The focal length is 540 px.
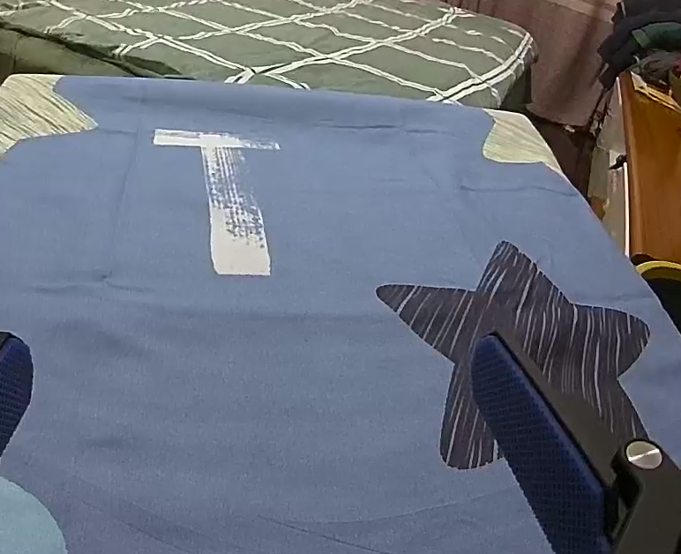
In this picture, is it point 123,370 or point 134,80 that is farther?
point 134,80

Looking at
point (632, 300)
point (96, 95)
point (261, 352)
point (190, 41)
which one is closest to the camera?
point (261, 352)

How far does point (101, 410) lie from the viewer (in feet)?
0.825

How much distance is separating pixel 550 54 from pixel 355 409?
3033 millimetres

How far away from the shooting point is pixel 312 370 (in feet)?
1.001

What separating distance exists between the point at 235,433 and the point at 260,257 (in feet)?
0.472

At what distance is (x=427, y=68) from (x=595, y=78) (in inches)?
72.71

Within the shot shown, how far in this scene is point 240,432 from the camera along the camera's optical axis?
263mm

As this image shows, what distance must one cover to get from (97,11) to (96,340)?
1.552m

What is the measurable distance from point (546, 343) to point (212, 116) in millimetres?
378

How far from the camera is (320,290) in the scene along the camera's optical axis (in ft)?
1.175

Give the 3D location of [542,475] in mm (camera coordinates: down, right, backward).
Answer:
(36, 36, -87)

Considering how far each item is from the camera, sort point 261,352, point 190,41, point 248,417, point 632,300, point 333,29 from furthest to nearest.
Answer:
point 333,29
point 190,41
point 632,300
point 261,352
point 248,417

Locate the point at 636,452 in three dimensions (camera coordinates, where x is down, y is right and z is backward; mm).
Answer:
(29, 48, -75)

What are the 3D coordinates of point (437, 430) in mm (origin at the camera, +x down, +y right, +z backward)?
(85, 55, -288)

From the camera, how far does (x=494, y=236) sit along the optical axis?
0.446 meters

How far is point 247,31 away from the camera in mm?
1435

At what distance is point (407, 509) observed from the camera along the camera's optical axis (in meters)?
0.247

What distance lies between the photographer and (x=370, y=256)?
1.302 ft

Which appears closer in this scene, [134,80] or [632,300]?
[632,300]

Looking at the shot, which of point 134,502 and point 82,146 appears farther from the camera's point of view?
point 82,146

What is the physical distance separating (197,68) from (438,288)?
947mm

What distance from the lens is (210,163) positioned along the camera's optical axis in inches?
17.99
